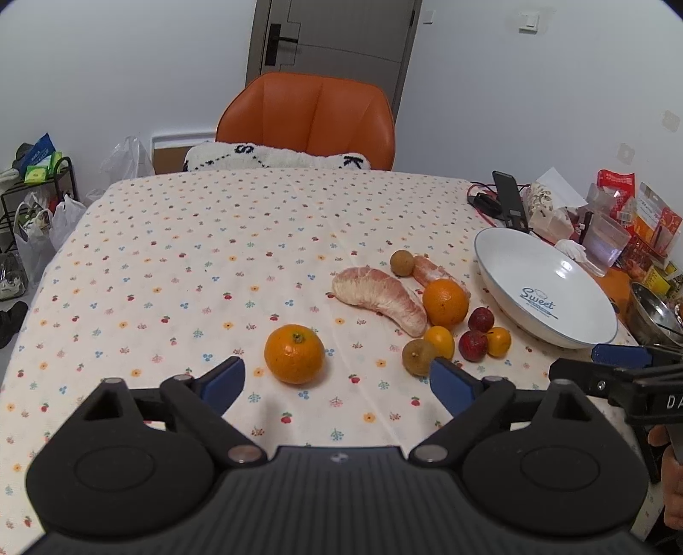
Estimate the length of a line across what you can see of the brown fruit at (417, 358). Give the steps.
True span ≈ 2.6 cm
Edges: (410, 373), (426, 341)
Span in pixels = sqrt((426 - 410)^2 + (373 - 341)^2) = 36 px
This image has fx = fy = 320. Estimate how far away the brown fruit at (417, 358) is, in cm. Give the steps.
Depth = focal length * true span / span in pixels = 320 * 2.6 / 36 = 23.1 cm
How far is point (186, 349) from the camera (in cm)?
20.8
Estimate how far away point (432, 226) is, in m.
0.424
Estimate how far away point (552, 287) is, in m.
0.346
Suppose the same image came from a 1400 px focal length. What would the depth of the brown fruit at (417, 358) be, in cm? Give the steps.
Depth = focal length * true span / span in pixels = 1400 * 2.6 / 36 = 101.1 cm
